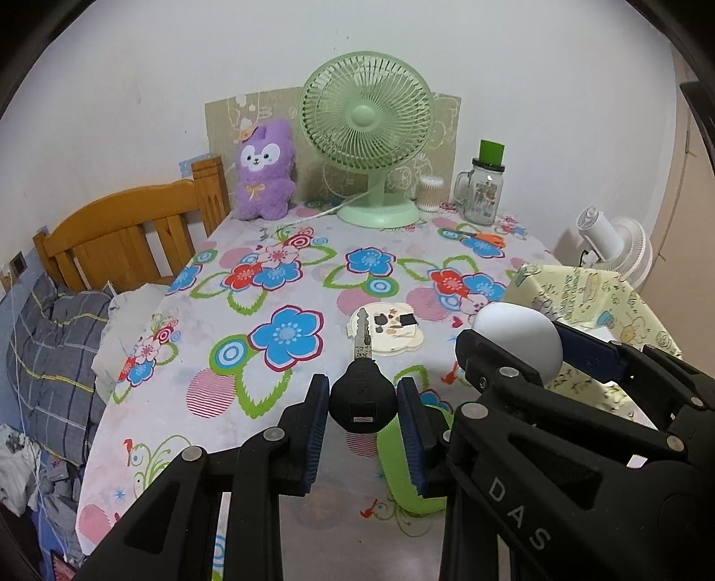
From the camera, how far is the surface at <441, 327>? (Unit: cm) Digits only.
30.6
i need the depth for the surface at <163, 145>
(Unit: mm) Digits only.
461
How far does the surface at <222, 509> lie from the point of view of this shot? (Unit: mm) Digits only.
144
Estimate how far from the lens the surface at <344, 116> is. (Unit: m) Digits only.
0.335
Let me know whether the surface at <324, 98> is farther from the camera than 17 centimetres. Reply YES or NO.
YES
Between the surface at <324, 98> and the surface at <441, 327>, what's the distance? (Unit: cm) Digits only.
37.4
